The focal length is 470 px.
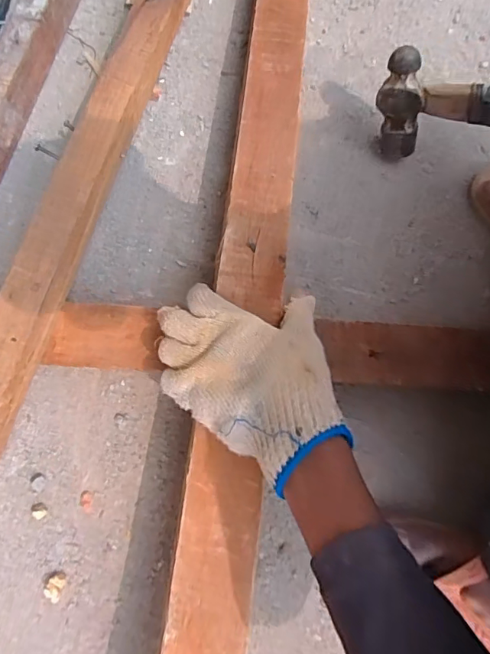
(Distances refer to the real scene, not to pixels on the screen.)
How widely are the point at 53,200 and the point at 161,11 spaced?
0.714ft

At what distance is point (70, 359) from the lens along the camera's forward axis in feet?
1.342

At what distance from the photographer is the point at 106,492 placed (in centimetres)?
44.6

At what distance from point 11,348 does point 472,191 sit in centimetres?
46.7

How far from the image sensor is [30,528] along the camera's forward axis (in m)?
0.434

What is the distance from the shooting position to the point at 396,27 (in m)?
0.517

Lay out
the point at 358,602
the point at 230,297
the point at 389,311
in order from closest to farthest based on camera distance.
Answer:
the point at 358,602 → the point at 230,297 → the point at 389,311

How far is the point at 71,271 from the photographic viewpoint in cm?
38.7

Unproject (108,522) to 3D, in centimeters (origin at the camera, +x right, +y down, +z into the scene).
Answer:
(-12.4, 16.0, 44.5)

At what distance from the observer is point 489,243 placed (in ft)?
1.659

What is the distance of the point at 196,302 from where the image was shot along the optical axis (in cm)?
37.5

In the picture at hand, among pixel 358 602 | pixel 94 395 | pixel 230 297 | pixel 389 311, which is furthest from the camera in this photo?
pixel 389 311

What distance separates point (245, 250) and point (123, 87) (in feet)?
0.603

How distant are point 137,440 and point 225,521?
0.369 feet

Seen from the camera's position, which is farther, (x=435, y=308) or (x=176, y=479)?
(x=435, y=308)

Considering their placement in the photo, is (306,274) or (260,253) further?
(306,274)

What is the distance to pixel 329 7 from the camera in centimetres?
50.7

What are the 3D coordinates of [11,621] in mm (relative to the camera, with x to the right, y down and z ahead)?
(-200, 234, 433)

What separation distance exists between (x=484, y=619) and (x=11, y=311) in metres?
0.421

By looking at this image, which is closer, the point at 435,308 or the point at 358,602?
the point at 358,602

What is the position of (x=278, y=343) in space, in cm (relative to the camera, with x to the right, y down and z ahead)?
(2.0, 0.6, 35.3)

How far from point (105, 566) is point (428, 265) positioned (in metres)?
0.404

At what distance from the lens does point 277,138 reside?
1.386ft
